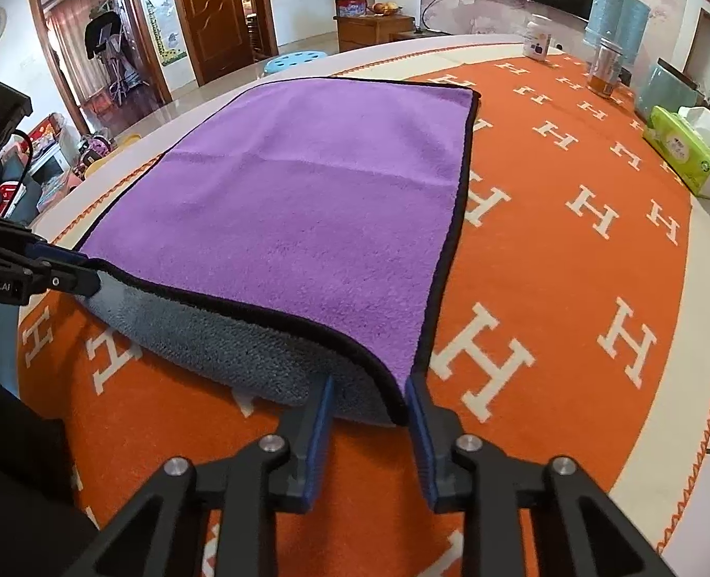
Prompt: Find the real distance, not the image one, between the spot at pixel (339,537) and the spot at pixel (251,73). Roughly is fine.
Response: Approximately 128 in

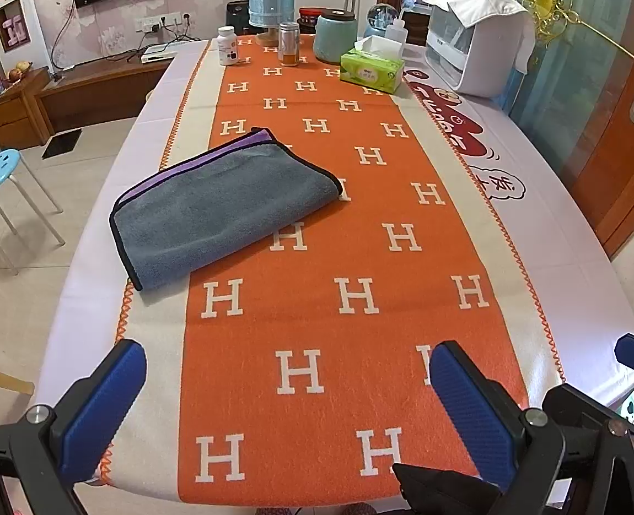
Prompt: Find the real distance, not the image one, between the spot at pixel (20,205) and the spot at pixel (57,389). Roughly is fine.
Response: Approximately 73 in

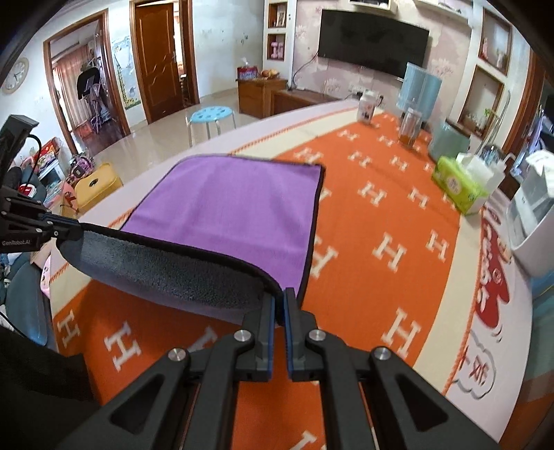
Prompt: Find the real distance, not the image one, between the spot at pixel (409,290) and the spot at pixel (306,295). Roughly is fine.
Response: Approximately 6 in

